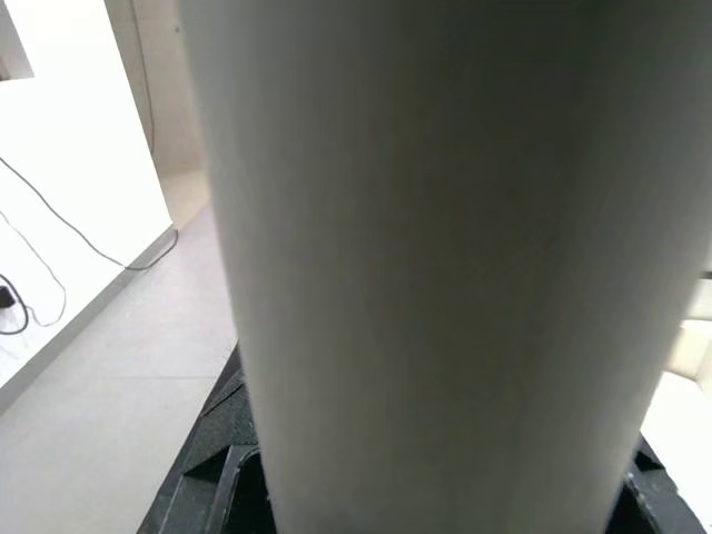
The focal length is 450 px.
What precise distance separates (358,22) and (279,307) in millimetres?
33

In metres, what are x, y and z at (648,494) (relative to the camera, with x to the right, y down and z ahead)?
(0.046, 0.036, 0.068)

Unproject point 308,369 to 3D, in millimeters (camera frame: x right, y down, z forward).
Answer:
(-5, 13, 55)

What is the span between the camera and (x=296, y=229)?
0.051 meters

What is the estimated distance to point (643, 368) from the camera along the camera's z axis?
5.4cm

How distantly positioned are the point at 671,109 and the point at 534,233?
0.73 inches

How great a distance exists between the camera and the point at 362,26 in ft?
0.148

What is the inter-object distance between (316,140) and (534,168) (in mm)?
23

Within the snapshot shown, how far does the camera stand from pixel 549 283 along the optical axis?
48mm

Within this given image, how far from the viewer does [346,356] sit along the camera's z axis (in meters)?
0.053

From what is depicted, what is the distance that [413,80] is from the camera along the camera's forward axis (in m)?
0.045

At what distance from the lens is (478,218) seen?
48mm

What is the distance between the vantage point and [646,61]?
4.5 centimetres

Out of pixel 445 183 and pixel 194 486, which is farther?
pixel 194 486

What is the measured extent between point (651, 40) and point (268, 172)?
0.042 metres

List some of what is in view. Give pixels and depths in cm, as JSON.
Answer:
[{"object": "leg", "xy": [446, 245], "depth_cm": 4.8}]

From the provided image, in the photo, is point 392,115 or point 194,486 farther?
point 194,486
